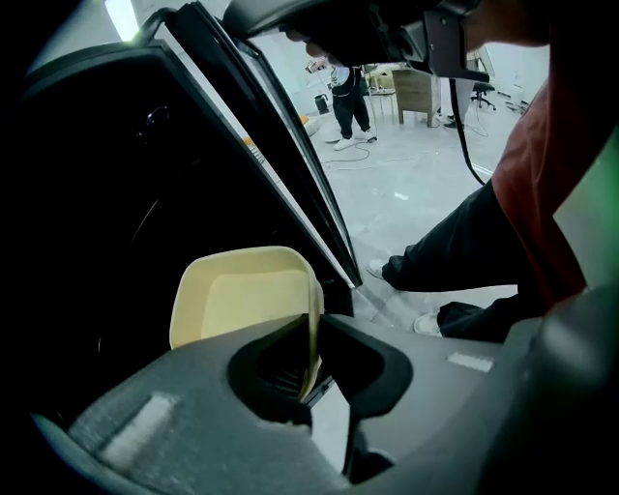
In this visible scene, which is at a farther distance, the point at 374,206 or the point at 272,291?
the point at 374,206

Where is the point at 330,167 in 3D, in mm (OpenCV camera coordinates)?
(214, -868, 1510)

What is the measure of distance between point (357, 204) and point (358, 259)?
0.477 m

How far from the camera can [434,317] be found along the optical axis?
1.886 ft

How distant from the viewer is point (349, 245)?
935 millimetres

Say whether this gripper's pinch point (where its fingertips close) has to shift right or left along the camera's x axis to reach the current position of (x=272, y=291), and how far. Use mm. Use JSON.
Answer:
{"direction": "left", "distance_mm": 47}

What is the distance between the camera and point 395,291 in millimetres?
732

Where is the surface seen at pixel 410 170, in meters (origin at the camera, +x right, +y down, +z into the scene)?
(0.889, -0.670, 1.075)

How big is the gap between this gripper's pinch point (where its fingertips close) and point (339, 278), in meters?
0.574

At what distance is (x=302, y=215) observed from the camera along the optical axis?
0.938 ft

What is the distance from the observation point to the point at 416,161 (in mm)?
1095

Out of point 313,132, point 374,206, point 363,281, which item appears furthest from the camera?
point 313,132

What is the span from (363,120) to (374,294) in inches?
77.21

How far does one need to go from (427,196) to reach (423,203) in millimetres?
87

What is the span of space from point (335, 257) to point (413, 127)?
2.272m

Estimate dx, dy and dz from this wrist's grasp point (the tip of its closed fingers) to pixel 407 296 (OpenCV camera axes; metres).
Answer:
(0.519, 0.226, 0.580)

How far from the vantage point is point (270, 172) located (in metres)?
0.199

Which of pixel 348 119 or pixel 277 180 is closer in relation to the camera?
pixel 277 180

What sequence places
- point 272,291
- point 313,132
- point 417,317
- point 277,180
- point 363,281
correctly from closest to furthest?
1. point 272,291
2. point 277,180
3. point 417,317
4. point 363,281
5. point 313,132

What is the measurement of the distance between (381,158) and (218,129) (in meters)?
1.621

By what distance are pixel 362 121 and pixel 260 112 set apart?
6.628 feet

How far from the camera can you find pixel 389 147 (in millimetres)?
1333

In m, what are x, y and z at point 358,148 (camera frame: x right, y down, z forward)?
(0.568, -1.167, 1.523)

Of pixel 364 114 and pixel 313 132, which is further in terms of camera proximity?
pixel 313 132

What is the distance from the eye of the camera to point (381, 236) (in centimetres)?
91.8

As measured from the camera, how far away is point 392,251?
84.1 cm

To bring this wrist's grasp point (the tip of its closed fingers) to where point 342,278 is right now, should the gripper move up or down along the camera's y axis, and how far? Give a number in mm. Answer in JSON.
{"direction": "down", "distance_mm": 106}
